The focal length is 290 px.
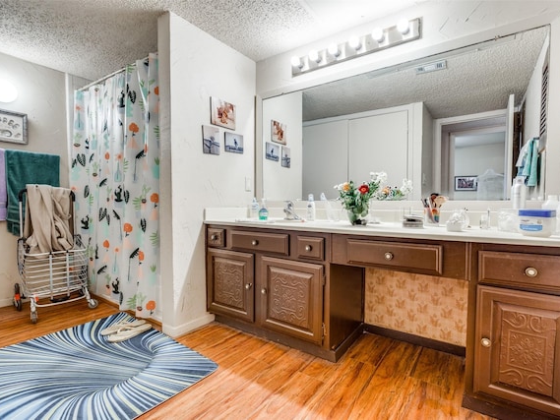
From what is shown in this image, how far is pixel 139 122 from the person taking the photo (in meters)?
2.35

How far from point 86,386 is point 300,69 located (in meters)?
2.50

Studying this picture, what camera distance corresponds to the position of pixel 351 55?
208cm

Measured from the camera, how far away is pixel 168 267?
2.11m

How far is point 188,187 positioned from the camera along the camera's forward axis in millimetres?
2139

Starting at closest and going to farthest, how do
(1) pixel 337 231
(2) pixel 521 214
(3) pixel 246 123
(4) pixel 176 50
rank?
(2) pixel 521 214 → (1) pixel 337 231 → (4) pixel 176 50 → (3) pixel 246 123

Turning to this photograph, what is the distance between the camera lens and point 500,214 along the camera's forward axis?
142 centimetres

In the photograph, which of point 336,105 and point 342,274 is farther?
point 336,105

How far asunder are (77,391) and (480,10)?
9.82 feet

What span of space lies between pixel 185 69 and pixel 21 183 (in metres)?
1.95

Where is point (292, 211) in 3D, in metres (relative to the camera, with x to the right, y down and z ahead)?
(0.10, 0.02, 2.28)

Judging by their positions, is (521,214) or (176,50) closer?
(521,214)

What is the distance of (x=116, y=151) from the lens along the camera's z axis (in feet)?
8.29

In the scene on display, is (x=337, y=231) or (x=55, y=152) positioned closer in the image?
(x=337, y=231)

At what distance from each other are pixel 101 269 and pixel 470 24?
11.5ft

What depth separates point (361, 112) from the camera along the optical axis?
85.0 inches

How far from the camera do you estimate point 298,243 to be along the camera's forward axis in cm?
178

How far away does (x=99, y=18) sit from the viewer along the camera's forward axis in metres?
2.07

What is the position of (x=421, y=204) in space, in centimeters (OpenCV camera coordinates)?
(94, -4, 189)

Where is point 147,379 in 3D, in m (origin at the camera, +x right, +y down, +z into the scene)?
(-0.71, 0.91, 1.59)

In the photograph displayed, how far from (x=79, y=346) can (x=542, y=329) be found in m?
2.57

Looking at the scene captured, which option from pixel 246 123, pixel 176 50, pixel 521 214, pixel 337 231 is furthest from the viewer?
pixel 246 123

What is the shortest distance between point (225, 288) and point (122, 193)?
1222 millimetres
